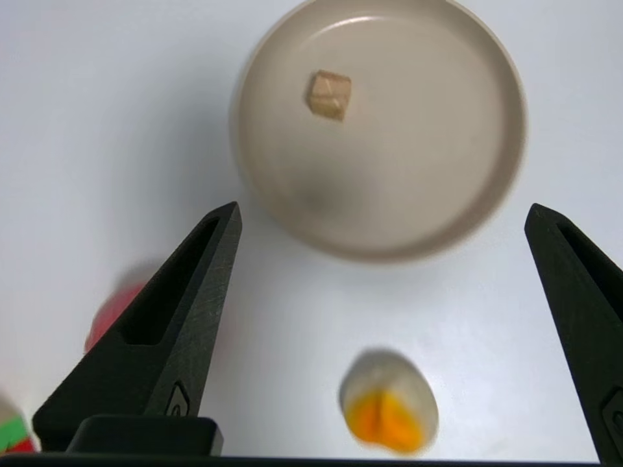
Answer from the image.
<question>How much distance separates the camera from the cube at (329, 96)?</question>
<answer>About 31.9 cm</answer>
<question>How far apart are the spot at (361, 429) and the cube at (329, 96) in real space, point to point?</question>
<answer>About 24.2 cm</answer>
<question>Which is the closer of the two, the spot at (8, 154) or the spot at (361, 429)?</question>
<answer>The spot at (361, 429)</answer>
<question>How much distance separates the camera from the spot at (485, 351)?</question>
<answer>About 31.6 cm</answer>
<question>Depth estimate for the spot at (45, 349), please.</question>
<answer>About 33.6 cm</answer>
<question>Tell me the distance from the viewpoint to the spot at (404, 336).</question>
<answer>About 32.1 cm</answer>
